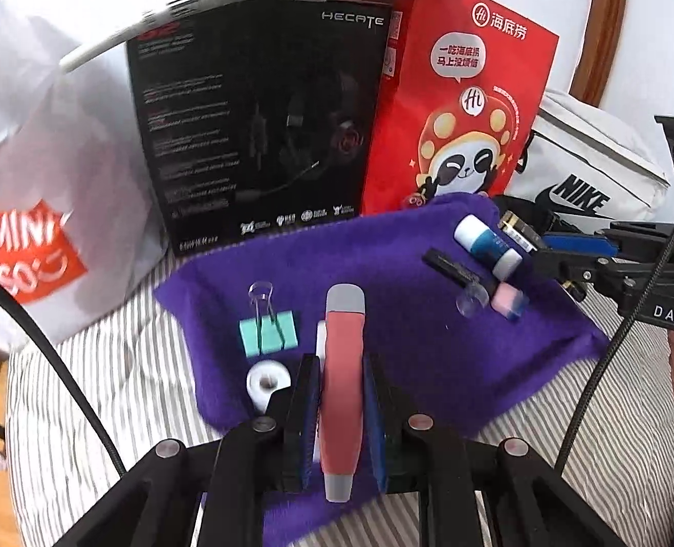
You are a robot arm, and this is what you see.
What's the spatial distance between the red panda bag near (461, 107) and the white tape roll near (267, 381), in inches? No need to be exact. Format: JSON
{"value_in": 12}
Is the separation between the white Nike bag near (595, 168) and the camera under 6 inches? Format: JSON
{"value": false}
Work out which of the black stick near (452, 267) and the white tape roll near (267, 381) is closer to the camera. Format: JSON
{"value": "white tape roll"}
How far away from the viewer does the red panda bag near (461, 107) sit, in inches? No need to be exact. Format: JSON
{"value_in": 11}
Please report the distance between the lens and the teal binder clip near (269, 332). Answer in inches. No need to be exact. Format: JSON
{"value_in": 9}
